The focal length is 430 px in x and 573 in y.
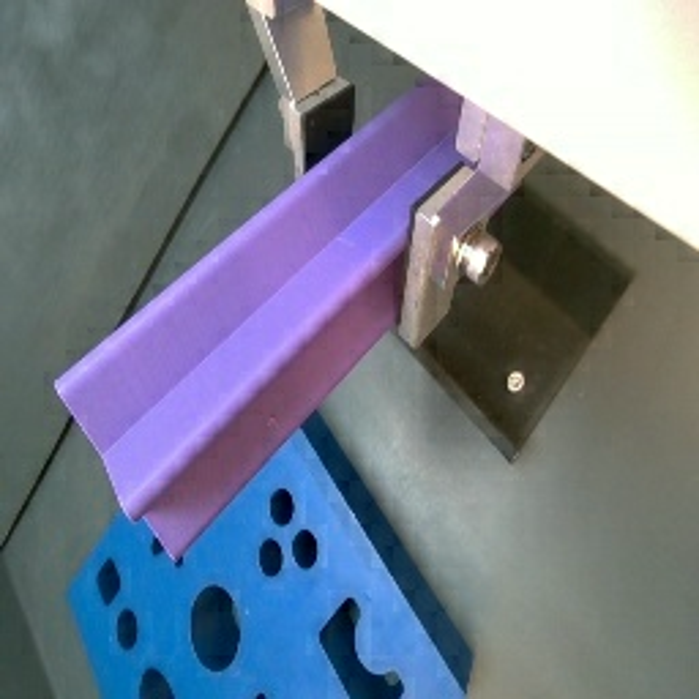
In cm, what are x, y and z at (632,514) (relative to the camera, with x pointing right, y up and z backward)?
(17.6, -7.3, -25.6)

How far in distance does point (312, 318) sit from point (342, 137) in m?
0.06

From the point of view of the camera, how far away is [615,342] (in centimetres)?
26.9

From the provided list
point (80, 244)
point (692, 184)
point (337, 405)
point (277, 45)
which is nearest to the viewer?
point (692, 184)

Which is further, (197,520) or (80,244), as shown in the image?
(80,244)

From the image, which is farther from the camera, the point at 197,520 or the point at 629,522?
the point at 629,522

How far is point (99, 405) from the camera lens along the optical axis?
98 millimetres

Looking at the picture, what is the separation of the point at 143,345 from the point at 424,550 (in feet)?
0.81

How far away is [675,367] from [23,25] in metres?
0.50

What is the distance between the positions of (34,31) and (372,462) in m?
0.37

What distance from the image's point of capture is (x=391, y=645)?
0.25 m

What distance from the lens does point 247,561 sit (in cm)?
29.3

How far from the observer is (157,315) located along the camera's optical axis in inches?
4.03

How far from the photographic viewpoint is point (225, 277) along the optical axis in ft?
0.36

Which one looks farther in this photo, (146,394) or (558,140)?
(146,394)

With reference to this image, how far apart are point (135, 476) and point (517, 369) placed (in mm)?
247

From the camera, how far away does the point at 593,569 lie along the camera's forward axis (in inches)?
10.22

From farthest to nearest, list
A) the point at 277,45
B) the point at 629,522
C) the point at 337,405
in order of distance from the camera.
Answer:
the point at 337,405 → the point at 629,522 → the point at 277,45

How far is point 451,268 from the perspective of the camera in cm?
11.7

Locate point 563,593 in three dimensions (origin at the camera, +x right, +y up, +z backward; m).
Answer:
(0.139, -0.113, -0.264)

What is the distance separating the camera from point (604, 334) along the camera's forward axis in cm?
27.2

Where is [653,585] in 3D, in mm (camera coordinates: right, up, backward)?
(183, -102, -248)

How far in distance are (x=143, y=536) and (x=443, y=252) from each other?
308 millimetres
